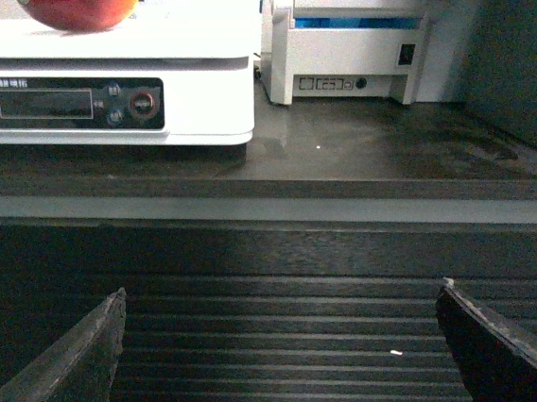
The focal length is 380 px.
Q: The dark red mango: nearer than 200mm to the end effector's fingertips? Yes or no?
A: No
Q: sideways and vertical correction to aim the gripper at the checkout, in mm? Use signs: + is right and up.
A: (-17, -163)
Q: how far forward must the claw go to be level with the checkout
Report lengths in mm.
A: 173
